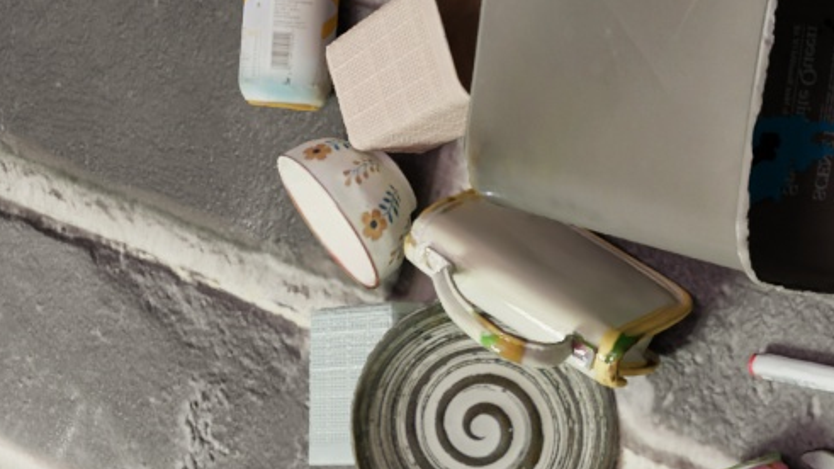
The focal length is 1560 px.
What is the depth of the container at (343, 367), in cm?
109.9
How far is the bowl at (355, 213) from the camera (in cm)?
110.2
